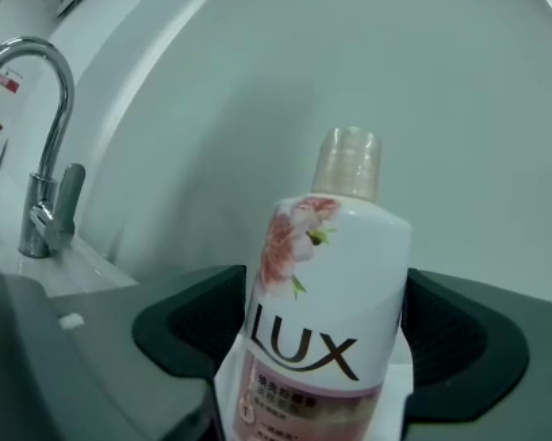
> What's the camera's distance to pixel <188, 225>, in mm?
approximately 364mm
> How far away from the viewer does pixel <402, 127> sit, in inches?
approximately 10.7in
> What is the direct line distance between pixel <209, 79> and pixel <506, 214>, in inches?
approximately 25.7in
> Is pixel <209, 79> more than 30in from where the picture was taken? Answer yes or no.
no
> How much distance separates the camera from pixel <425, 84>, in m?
approximately 0.260m
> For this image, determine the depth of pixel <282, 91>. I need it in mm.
approximately 340mm
